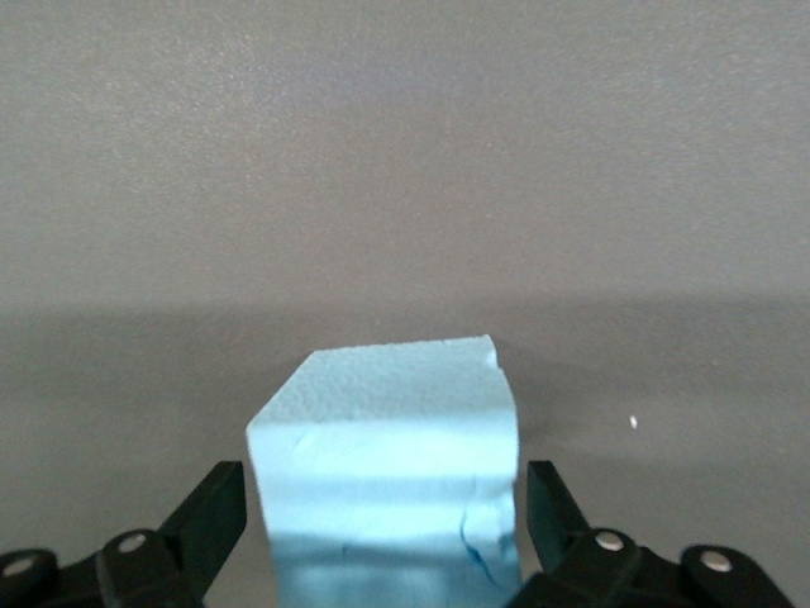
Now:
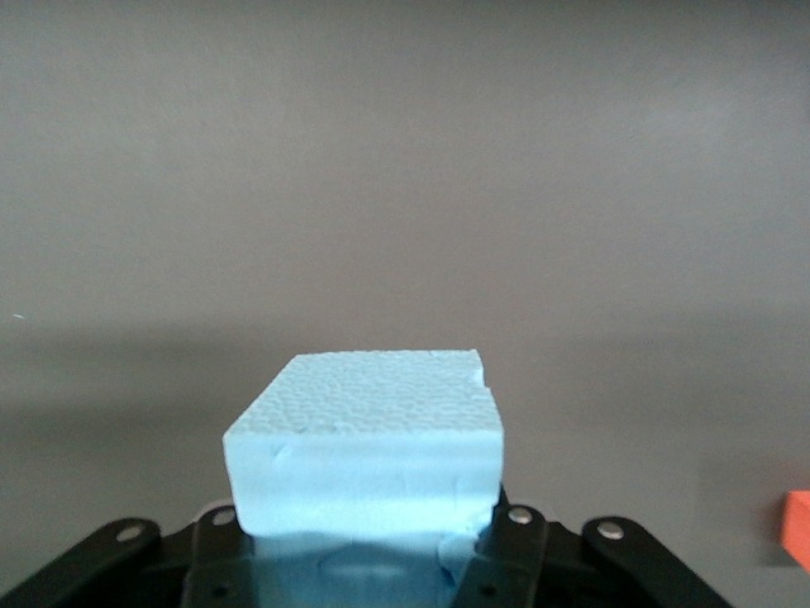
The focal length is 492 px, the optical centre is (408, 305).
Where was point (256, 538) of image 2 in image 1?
on the gripper
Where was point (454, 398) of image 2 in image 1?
moved
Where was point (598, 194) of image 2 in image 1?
out of view
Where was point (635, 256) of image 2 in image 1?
out of view
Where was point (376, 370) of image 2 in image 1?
moved
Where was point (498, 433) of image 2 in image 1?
moved
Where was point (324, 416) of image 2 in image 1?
moved
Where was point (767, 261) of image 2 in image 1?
out of view
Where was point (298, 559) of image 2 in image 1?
moved
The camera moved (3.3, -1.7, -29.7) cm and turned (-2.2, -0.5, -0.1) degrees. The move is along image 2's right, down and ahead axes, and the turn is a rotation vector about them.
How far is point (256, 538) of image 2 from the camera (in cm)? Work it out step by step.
Same point in image 1: it moves with the camera, so can't triangulate
Depth by eye ≈ 10.8 cm
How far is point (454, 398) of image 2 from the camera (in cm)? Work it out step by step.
Same point in image 1: it moved, so can't triangulate
Depth by eye ≈ 12.3 cm
